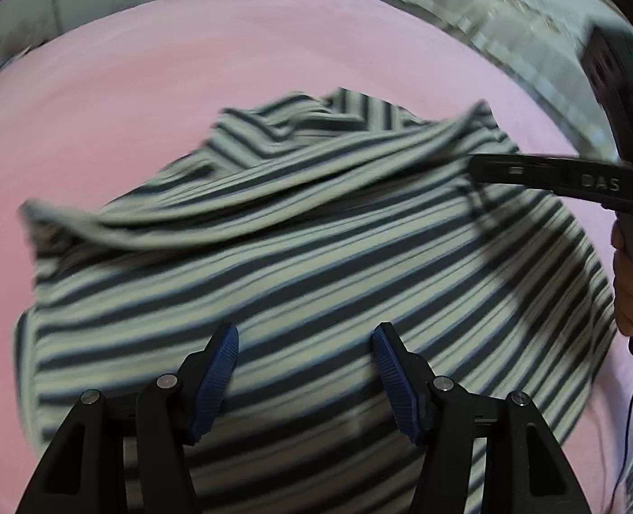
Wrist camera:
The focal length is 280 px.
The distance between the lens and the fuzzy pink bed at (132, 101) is 0.210 m.
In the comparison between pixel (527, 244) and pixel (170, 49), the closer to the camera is pixel (527, 244).
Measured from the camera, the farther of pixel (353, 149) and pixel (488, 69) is pixel (488, 69).
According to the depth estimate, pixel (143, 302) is 0.118 m from the camera.
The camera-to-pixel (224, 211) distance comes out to 0.144 m.
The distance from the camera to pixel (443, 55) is 0.411 m.
